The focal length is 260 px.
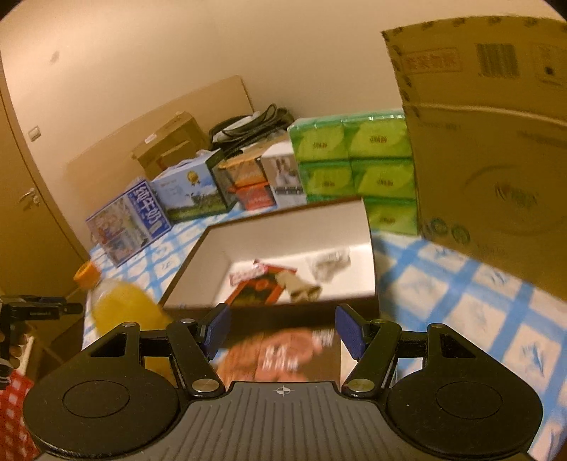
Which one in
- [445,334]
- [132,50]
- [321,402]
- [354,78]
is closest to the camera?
[321,402]

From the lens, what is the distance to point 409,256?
467mm

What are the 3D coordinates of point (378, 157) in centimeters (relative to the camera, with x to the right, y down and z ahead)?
(18.5, -16.7, 46.8)

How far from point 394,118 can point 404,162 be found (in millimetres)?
84

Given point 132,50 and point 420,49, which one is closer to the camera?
point 420,49

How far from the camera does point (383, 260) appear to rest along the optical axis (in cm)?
48.5

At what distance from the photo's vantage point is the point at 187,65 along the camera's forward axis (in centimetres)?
143.2

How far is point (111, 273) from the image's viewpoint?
2.823ft

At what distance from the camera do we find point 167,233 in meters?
0.97

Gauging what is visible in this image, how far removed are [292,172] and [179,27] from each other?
165.0cm

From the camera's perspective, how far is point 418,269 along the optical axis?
432mm

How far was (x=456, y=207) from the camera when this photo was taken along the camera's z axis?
38.1cm

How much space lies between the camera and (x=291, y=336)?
32.0 centimetres

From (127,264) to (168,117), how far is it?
3.594 feet

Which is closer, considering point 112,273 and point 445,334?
point 445,334

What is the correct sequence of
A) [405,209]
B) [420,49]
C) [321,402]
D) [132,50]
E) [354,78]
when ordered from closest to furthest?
1. [321,402]
2. [420,49]
3. [405,209]
4. [354,78]
5. [132,50]

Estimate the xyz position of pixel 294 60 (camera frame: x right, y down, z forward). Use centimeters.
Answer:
(6.4, -96.9, 115.6)

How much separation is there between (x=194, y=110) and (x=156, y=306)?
1.65m

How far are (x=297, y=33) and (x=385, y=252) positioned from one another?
119.1cm

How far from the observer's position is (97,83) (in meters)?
1.16

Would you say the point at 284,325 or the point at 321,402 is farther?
the point at 284,325

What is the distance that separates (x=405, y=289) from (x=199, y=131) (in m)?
1.46

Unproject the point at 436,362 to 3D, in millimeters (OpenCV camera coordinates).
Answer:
(44, 33, 60)
